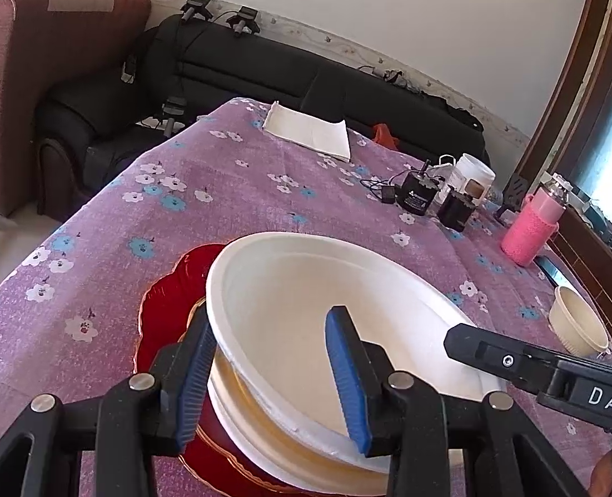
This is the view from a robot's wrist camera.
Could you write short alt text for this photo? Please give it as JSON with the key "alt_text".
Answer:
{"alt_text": "A gripper reaches toward a tilted white bowl stacked on other dishes on a purple floral tablecloth, with a black sofa behind."}
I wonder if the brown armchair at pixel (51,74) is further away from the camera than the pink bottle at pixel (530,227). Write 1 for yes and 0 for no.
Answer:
1
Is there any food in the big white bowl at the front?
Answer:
No, it's empty.
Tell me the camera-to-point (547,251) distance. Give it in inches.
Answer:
27.2
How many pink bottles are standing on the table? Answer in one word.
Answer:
One
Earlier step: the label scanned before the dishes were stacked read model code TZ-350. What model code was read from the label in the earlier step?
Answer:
TZ-350
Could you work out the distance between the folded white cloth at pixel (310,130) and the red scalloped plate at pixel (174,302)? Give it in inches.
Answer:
22.3
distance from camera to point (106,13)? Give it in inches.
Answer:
39.8
